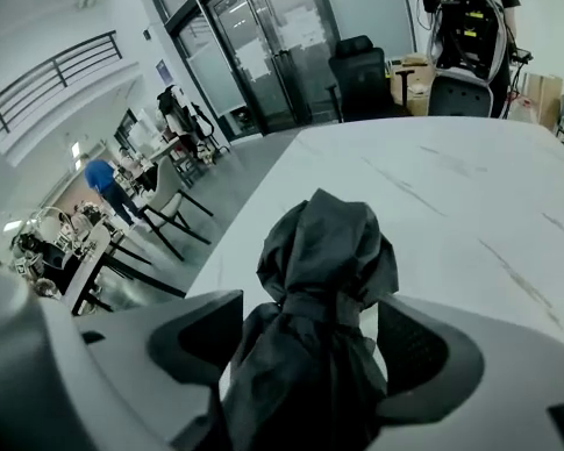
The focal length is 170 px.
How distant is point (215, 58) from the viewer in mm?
2121

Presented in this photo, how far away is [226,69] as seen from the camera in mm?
2232

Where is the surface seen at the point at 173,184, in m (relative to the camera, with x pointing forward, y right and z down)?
(1.339, -0.894, -0.319)

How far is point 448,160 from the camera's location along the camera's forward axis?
0.202 metres

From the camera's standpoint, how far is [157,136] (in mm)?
3005

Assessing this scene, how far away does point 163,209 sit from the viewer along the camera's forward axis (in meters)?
1.372

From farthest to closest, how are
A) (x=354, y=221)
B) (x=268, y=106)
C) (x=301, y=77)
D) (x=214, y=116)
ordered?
(x=214, y=116) → (x=268, y=106) → (x=301, y=77) → (x=354, y=221)

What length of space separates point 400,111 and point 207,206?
2251mm

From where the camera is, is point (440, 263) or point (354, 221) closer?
point (354, 221)

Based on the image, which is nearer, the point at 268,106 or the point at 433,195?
the point at 433,195

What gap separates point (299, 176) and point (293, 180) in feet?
0.052

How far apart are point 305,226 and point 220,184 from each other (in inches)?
99.06

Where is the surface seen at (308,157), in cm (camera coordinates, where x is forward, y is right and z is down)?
(37.3, 5.8, -15.3)

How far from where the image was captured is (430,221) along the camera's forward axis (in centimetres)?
17.4

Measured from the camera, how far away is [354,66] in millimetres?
1139

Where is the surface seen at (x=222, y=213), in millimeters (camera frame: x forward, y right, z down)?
(1898, -646, -126)

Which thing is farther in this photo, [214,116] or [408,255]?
[214,116]

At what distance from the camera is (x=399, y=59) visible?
127.8 centimetres

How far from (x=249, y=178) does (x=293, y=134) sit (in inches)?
43.47

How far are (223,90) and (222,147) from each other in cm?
108.1

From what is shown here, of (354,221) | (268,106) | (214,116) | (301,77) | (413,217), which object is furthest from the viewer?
(214,116)

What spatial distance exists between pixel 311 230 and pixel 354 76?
6.074ft

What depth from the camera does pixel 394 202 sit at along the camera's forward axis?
0.701 feet
